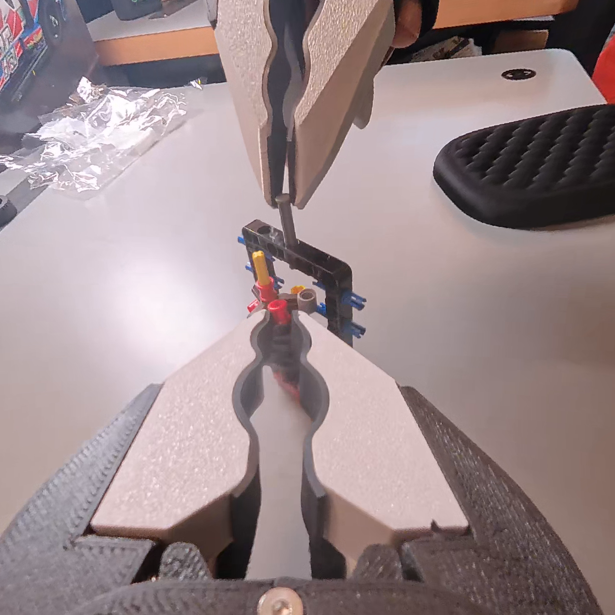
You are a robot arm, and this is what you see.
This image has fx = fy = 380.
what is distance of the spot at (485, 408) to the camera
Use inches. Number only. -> 7.6
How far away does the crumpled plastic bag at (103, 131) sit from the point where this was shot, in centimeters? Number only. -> 47.9
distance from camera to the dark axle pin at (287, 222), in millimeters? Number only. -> 150
